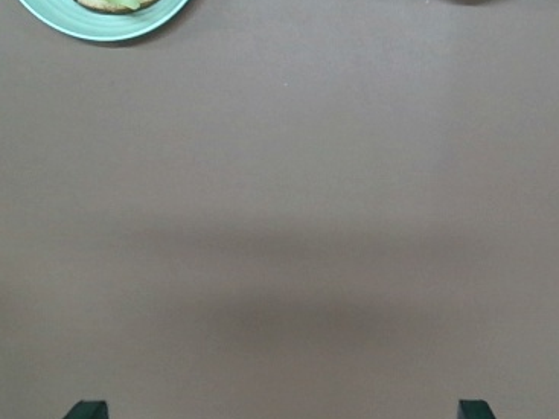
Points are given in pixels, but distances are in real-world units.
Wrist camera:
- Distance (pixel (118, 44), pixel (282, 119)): 17.2 cm
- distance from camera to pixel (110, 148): 58.8 cm
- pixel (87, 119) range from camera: 58.4 cm
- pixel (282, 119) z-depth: 56.8 cm
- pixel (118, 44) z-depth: 57.0 cm
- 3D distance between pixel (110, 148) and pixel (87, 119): 3.5 cm
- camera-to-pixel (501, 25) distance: 53.8 cm
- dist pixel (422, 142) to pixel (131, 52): 29.2 cm
